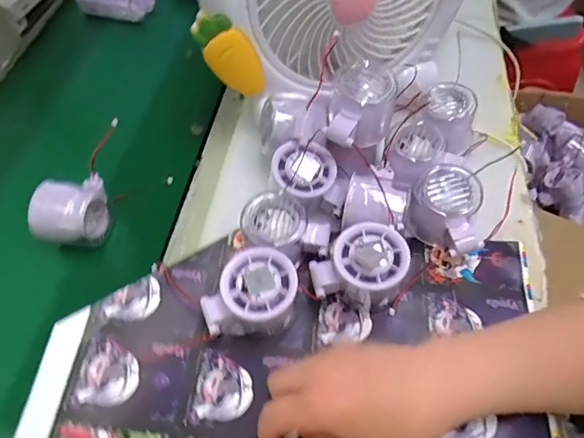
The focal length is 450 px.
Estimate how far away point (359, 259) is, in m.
0.345
